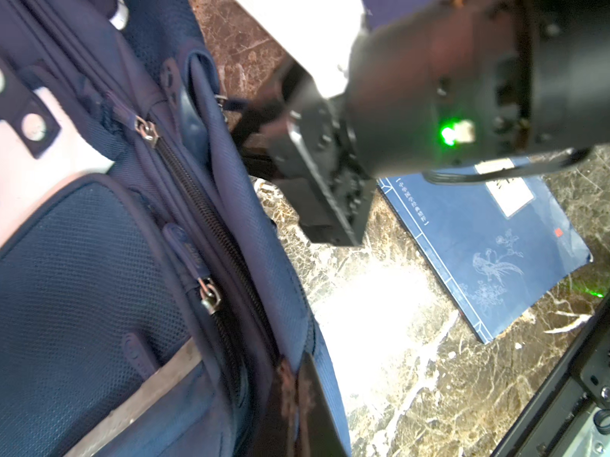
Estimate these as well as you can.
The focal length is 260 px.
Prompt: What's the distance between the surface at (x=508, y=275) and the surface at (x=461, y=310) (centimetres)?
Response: 5.6

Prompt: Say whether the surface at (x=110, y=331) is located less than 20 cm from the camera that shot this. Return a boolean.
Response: true

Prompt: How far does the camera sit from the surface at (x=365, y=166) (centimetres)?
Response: 9.9

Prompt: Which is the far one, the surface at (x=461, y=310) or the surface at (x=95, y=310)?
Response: surface at (x=461, y=310)

